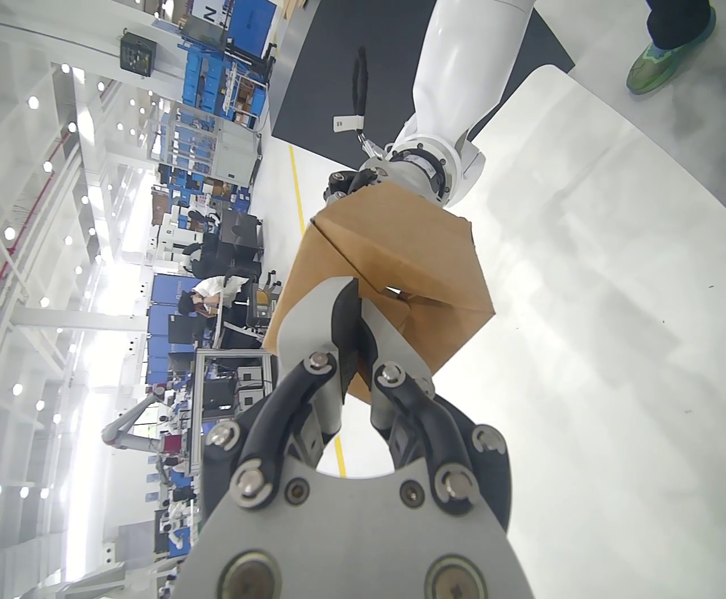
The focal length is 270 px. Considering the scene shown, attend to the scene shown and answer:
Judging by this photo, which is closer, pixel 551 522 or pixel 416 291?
pixel 416 291

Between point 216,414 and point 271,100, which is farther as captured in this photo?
point 216,414

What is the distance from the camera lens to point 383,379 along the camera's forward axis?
0.084 meters

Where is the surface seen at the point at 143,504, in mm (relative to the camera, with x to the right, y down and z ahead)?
(-3915, 3733, 4670)

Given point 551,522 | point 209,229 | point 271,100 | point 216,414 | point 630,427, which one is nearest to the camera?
point 630,427

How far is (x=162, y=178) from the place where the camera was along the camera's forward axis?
18.280ft

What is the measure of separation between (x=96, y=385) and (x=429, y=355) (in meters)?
7.069

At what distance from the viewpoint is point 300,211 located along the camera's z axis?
3.231m

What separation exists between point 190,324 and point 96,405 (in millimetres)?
3996

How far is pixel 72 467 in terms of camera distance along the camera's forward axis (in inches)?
171.58

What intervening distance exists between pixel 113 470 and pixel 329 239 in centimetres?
696.8

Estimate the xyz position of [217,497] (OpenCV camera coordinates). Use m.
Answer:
(-0.033, 0.046, 0.062)

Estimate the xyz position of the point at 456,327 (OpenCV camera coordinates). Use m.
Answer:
(0.052, 0.012, 0.137)

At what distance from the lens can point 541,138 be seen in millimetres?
393

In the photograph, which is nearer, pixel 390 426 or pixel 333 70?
pixel 390 426

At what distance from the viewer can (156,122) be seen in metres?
5.081

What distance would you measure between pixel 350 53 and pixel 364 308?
97.6 centimetres

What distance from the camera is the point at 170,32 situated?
451.4 centimetres

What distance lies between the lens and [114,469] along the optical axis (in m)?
4.601

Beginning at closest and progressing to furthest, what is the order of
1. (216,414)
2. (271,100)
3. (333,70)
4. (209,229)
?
(333,70), (271,100), (216,414), (209,229)

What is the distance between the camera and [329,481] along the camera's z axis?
62 mm

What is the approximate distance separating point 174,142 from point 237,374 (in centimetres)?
484.8

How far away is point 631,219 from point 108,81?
8.383 meters
